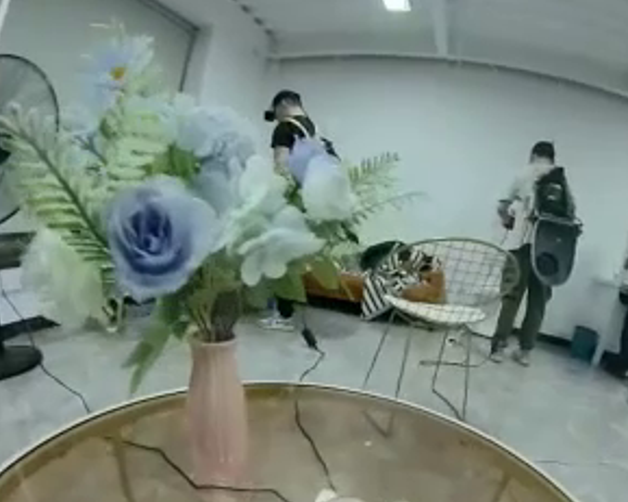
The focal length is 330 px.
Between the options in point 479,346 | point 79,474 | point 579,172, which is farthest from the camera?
point 579,172

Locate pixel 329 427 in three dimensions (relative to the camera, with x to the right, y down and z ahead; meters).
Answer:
(0.019, 0.261, 0.440)

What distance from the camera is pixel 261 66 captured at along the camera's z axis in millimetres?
3738

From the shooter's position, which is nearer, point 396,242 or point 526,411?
point 526,411

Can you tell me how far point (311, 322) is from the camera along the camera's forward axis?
2555 mm

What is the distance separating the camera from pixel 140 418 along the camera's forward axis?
0.349 m

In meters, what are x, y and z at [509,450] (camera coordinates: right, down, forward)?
(0.251, 0.242, 0.316)

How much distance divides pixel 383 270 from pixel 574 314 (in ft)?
6.640

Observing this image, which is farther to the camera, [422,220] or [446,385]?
[422,220]

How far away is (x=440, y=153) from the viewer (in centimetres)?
322.0

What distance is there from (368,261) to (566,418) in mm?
2246

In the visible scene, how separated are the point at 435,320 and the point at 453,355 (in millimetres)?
1206

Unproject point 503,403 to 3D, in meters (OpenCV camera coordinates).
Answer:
(0.975, 0.734, 1.376)

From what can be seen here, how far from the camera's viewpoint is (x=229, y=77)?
130.43 inches

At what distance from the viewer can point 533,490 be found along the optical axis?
25.9cm

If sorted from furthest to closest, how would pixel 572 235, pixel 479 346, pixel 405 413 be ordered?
pixel 479 346 → pixel 572 235 → pixel 405 413

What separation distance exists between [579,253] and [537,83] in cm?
175.1

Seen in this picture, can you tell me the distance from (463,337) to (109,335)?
8.621 ft

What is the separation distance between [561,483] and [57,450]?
1363 mm

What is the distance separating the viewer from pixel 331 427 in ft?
1.443

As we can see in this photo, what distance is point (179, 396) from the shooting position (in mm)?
380

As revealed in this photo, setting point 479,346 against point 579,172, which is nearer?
point 479,346

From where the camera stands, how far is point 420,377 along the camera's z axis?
1.631 meters
